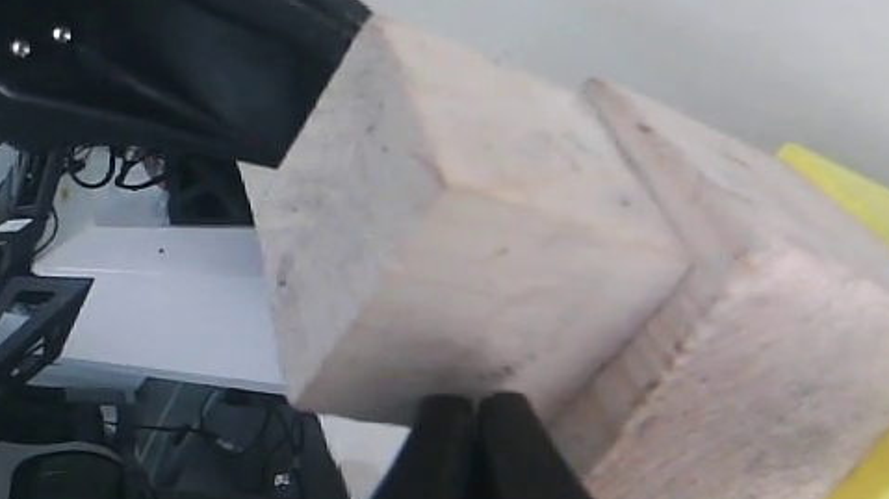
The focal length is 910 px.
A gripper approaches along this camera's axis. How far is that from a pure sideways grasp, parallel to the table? 30 deg
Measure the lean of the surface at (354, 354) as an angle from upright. 8 deg
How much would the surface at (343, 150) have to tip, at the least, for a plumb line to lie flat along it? 89 deg
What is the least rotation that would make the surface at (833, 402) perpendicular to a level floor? 0 deg
